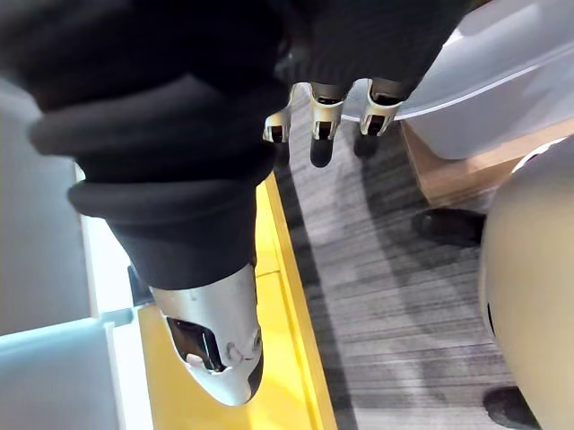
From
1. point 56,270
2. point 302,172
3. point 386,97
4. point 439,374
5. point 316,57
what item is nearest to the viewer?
point 316,57

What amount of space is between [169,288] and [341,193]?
2.115ft

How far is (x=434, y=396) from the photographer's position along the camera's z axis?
1.779 ft

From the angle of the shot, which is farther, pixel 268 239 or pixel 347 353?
pixel 347 353

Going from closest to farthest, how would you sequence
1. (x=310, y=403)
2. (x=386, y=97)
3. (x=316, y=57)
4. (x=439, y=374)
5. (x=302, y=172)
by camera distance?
(x=316, y=57)
(x=386, y=97)
(x=310, y=403)
(x=439, y=374)
(x=302, y=172)

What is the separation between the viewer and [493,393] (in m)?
0.496

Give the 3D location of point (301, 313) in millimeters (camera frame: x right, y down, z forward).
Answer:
(40, 165, 502)

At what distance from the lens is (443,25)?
0.231 feet

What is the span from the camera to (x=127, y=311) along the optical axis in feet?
3.452

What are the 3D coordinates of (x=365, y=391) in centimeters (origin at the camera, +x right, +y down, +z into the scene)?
(19.0, 37.3, 60.8)

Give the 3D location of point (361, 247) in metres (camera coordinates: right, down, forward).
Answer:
(0.191, 0.054, 0.636)

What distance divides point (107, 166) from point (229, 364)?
0.049 m

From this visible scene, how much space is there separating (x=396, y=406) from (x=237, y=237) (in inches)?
27.24

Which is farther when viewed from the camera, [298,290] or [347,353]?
[347,353]

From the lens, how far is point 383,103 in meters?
0.134

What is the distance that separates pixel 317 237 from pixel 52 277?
2.792 ft

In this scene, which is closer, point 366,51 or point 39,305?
point 366,51

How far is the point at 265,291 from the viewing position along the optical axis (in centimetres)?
50.0

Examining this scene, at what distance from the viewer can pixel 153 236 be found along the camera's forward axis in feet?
0.165

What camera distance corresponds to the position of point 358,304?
63.0 centimetres

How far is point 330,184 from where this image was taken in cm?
68.8

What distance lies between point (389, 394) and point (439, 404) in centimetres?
9.3

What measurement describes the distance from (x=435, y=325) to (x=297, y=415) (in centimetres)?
32.3
